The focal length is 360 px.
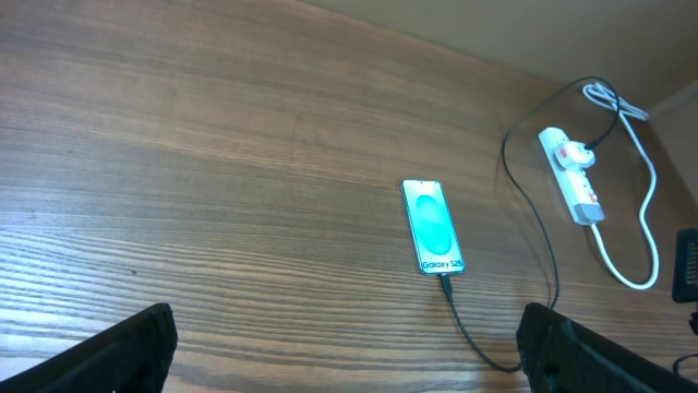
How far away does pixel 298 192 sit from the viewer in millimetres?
466

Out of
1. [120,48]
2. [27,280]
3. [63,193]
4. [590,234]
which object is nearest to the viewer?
[27,280]

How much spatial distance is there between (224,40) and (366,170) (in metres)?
0.301

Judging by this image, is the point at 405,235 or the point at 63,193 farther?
the point at 405,235

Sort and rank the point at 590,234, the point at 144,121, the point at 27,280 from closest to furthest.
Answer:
1. the point at 27,280
2. the point at 144,121
3. the point at 590,234

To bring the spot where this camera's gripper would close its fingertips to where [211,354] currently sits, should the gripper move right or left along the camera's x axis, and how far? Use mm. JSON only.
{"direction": "left", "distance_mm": 136}

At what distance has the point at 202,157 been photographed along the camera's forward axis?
0.441m

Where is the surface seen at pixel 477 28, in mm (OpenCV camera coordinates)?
(263, -348, 726)

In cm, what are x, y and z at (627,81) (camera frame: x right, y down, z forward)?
(68.7, -28.7, 86.5)

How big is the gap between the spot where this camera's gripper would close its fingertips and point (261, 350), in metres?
0.309

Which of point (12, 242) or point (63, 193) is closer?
point (12, 242)

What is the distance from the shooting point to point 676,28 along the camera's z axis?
29.23 inches

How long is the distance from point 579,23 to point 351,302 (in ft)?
2.429

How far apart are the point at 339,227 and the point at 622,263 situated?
1.751 ft

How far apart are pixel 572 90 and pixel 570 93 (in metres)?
0.016

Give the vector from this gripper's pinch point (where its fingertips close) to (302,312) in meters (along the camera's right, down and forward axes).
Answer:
(-0.052, 0.095, 0.300)

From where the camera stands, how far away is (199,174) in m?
0.429

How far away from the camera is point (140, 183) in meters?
0.399

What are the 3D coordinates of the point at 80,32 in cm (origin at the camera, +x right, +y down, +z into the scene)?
(-35.9, -21.9, 46.4)

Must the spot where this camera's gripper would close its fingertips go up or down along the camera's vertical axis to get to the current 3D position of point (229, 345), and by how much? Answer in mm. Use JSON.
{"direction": "down", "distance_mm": 116}

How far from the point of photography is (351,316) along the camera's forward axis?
1.357ft

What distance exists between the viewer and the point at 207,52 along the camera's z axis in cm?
52.4

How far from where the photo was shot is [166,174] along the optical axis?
41.5 centimetres

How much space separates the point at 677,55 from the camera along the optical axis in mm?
803

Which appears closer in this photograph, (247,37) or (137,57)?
(137,57)

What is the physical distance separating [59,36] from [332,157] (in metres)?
0.384
